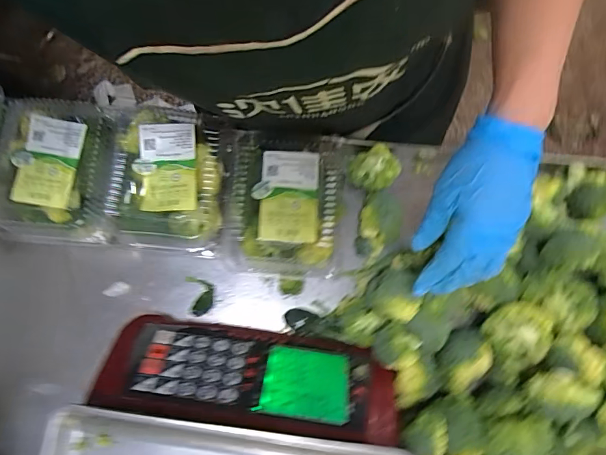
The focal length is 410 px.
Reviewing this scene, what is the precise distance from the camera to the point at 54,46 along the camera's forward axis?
156.7 centimetres

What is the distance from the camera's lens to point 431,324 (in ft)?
1.548

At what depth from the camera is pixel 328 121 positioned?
1.645 ft

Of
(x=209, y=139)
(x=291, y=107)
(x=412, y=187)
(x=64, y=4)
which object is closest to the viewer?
(x=64, y=4)

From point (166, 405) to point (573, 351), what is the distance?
0.430m

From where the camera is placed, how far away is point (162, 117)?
48.1 centimetres

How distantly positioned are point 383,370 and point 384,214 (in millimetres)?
184

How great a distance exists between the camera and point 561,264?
46.9cm

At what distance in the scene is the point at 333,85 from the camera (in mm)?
338

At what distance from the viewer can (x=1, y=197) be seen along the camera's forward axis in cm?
46.0

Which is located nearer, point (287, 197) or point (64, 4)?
point (64, 4)

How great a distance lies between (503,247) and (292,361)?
25.3 centimetres

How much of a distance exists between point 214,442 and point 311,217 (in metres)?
0.244

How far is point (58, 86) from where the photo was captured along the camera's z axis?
1.571m

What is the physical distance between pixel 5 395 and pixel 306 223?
450 millimetres

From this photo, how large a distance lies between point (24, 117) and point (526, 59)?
0.531 m

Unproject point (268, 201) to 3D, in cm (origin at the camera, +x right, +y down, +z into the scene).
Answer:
(-3.8, -2.7, 44.5)

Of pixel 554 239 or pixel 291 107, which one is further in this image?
pixel 554 239

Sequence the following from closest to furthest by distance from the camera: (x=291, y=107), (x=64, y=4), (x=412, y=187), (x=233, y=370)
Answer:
(x=64, y=4)
(x=291, y=107)
(x=233, y=370)
(x=412, y=187)

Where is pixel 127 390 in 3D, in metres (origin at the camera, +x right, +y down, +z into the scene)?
(-0.179, 0.167, 0.403)

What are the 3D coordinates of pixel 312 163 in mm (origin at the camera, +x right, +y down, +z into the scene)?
(10, -69, 460)

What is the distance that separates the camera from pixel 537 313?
0.456 metres

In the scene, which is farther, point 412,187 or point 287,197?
point 412,187
